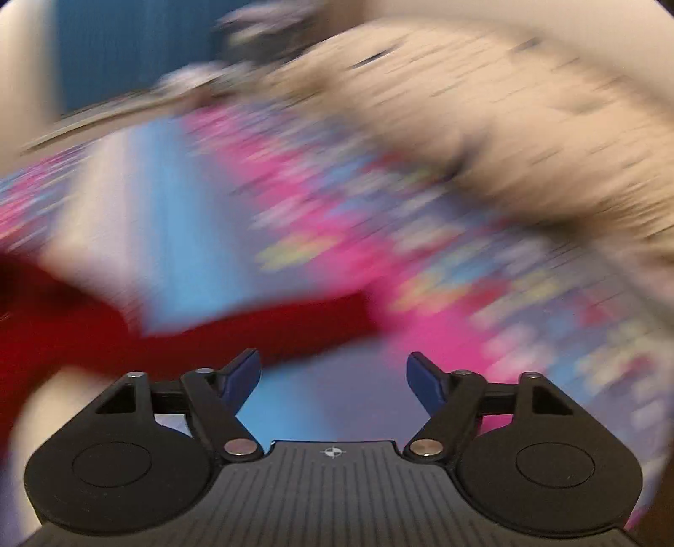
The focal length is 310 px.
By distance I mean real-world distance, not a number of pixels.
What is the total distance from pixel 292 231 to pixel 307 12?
6.222ft

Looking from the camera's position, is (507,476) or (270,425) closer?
(507,476)

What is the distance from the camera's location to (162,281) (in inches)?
14.06

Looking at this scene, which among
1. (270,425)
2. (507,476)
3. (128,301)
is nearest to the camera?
(507,476)

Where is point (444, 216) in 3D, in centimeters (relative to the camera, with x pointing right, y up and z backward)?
(19.7, 11.8, -53.2)

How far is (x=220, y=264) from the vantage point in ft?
1.28

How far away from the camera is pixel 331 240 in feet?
1.48

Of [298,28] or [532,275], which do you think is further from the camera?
[298,28]

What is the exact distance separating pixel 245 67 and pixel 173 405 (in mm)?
2107

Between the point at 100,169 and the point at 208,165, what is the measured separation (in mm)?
372

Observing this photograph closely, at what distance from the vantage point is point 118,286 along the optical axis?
1.122 ft

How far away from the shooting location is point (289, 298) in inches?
13.81

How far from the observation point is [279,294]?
35.6 centimetres

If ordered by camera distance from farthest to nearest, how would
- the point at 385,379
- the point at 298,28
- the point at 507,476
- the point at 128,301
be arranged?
1. the point at 298,28
2. the point at 128,301
3. the point at 385,379
4. the point at 507,476

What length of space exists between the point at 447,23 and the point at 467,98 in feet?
1.33

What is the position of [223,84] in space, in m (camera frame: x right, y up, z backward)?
(-0.649, 1.156, -1.503)

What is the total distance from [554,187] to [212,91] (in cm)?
175.8

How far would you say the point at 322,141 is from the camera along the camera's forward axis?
31.99 inches

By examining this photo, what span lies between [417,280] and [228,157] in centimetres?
55.6

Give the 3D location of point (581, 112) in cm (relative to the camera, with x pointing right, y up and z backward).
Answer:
(42.5, 29.1, -35.8)

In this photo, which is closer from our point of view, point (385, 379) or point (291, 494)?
point (291, 494)

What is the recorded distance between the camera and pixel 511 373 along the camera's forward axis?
28.5 centimetres

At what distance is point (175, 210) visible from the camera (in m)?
0.49
